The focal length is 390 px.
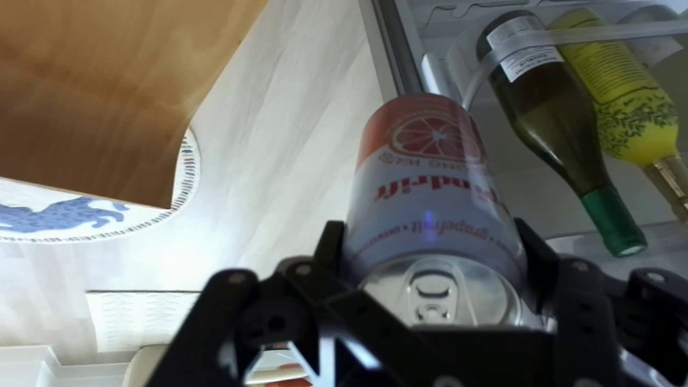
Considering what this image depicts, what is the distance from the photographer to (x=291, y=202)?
1.98 m

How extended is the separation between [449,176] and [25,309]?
127.23 inches

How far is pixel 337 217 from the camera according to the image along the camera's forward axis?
2.18 m

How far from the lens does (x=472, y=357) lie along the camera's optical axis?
87 mm

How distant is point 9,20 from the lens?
436mm

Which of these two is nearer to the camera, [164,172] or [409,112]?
[409,112]

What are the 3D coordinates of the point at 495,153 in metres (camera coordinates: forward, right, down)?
(0.498, 0.188, -0.051)

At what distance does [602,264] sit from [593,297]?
0.31m

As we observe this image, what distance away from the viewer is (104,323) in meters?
2.89

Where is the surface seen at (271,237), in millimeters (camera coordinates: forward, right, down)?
(2233, -426, 242)

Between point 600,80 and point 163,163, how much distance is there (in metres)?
0.57

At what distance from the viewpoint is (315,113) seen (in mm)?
1504

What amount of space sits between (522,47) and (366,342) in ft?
1.41

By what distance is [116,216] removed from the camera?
1.84 metres

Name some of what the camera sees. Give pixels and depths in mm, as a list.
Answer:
- dark bottle (559, 118): 395 mm
- yellow bottle (626, 96): 392 mm
- soda can (424, 177): 139 mm

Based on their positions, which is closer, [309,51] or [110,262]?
[309,51]

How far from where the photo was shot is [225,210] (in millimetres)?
1930

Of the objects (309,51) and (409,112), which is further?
(309,51)
